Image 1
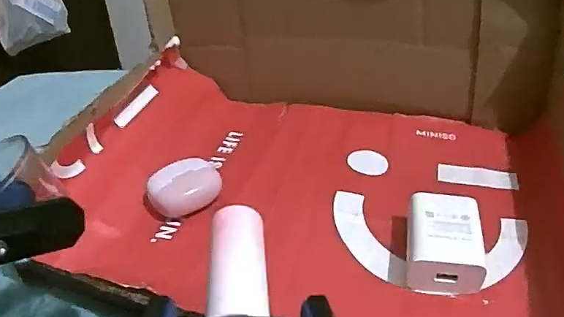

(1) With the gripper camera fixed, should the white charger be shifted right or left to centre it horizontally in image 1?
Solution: left
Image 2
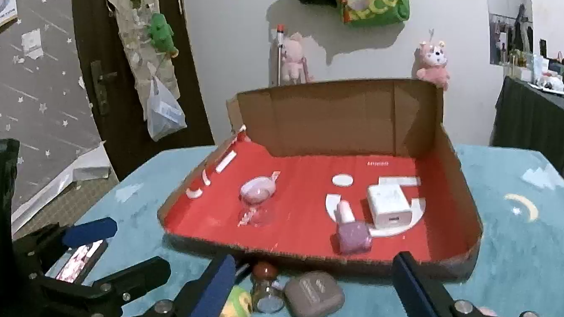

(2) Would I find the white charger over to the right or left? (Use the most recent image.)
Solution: right
